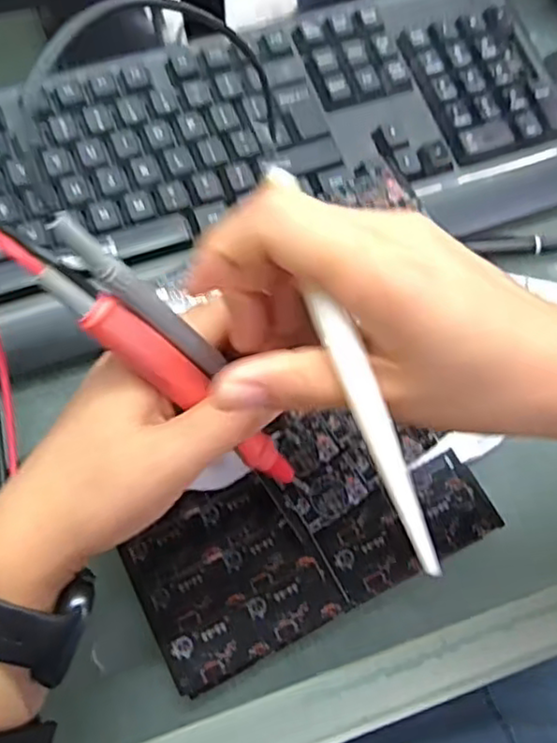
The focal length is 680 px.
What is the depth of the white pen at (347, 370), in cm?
21.4
